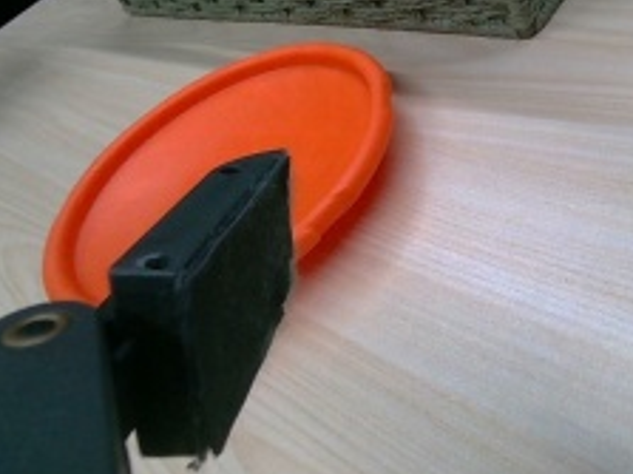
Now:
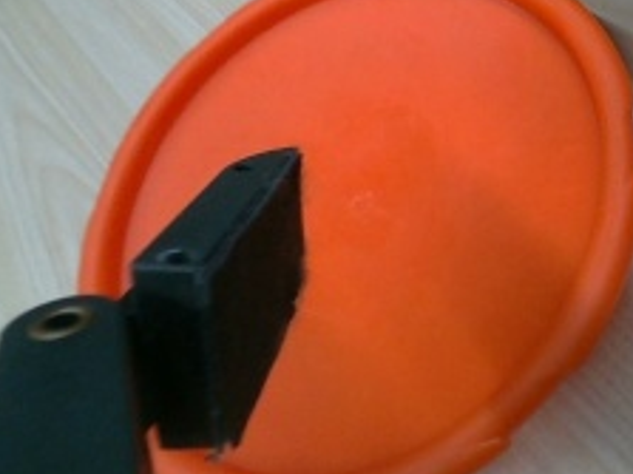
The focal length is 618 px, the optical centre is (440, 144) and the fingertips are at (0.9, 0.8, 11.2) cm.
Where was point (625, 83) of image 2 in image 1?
[388, 87]
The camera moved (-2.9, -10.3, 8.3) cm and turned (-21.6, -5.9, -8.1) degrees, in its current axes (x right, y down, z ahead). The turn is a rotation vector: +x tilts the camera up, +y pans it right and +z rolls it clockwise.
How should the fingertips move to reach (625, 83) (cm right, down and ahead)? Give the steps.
In image 1: (388, 87)
Lens distortion: small
With the camera's turn undone = (388, 87) rotated by (21.6, 5.9, 8.1) degrees = (477, -171)
Parallax in y = -171 - 83 = -254 px
Pixels from centre = -171 - 144 = -315 px
Depth = (focal length * move down - pixels from centre * move ahead) / parallax = (618 * (-10.3) - (-315) * 8.3) / (-254) = (-6365.4 - (-2614.5)) / (-254) = -3750.9 / (-254) = 14.8 cm
Right of the camera = (x - centre x) * depth / focal length = (625 - 440) * 14.8 / 618 = 4.4 cm
Down from the camera = (y - centre y) * depth / focal length = (83 - 144) * 14.8 / 618 = -1.5 cm
From the fingertips = (right, down, depth) - fingertips = (4.4, -1.5, 14.8) - (0.9, 0.8, 11.2) = (3.5, -2.3, 3.6) cm
Would the fingertips close on that exact spot? no
